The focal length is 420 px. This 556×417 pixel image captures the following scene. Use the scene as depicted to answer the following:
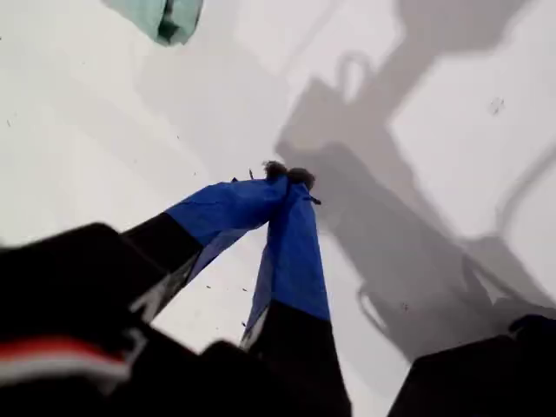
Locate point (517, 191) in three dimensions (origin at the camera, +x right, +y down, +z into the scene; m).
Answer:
(0.100, -0.007, 0.178)

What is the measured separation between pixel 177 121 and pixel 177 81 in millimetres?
25

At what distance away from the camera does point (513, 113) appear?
0.172 metres

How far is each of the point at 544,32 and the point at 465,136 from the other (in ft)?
0.152

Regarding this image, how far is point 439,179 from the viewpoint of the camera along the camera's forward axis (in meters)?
0.194

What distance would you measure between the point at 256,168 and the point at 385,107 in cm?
8.6

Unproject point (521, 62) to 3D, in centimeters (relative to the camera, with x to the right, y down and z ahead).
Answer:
(9.5, -5.7, 16.7)

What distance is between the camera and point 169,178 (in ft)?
0.987

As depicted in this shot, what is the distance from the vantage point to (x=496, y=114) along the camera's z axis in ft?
0.577

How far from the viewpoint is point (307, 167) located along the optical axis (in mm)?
233

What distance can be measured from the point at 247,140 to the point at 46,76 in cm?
21.1

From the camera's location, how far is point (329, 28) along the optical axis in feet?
0.678

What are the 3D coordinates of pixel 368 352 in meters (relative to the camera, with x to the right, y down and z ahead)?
(0.052, 0.080, 0.238)

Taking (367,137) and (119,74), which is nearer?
(367,137)

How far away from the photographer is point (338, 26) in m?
0.204

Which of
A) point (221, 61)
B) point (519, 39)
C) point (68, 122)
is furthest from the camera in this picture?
point (68, 122)

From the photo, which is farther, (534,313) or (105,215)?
(105,215)

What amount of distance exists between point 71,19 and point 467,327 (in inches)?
12.94

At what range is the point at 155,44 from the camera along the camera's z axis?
0.903 feet

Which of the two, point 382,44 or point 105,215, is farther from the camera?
point 105,215

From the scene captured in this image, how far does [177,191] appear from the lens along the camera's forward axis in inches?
11.80

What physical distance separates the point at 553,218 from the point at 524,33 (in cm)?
7.3

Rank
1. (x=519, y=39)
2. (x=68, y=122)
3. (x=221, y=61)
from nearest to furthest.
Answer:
(x=519, y=39)
(x=221, y=61)
(x=68, y=122)
